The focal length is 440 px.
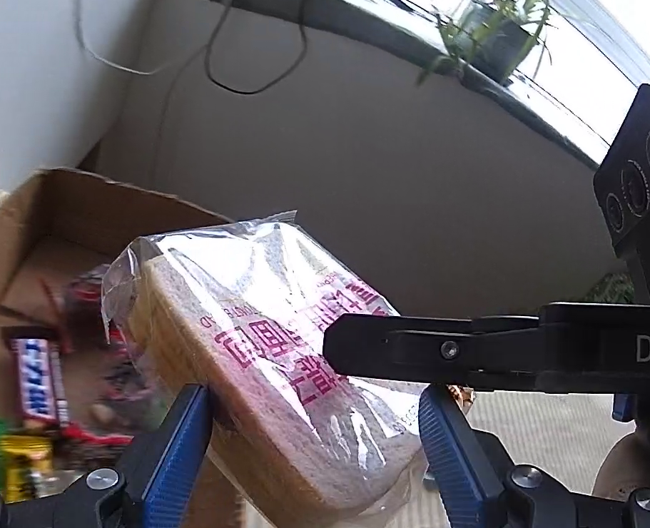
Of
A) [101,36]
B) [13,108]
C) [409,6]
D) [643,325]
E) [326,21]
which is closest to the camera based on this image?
[643,325]

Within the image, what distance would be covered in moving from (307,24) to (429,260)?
47.7 centimetres

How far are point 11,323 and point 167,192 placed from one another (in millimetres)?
523

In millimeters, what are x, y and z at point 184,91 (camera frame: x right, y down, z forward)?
(-206, -255, 589)

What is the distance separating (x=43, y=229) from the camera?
0.252m

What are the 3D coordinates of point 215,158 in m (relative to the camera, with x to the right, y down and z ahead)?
(-0.172, -0.167, 0.663)

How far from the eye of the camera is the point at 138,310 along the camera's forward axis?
126mm

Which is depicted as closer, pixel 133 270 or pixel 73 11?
pixel 133 270

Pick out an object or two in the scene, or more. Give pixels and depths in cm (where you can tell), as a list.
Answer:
- dark window sill (398, 19)
- bagged bread slice (284, 369): 11.6 cm
- potted plant (498, 19): 53.5 cm

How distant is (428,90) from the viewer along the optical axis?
60.7 cm

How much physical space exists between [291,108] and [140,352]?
55.5cm

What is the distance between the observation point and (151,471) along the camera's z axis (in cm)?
7.4

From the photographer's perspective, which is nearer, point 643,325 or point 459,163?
point 643,325

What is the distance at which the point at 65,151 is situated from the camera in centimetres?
45.9

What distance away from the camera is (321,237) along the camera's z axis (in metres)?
0.769

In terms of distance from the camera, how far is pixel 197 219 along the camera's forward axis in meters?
0.265

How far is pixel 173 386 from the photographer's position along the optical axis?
0.120 meters
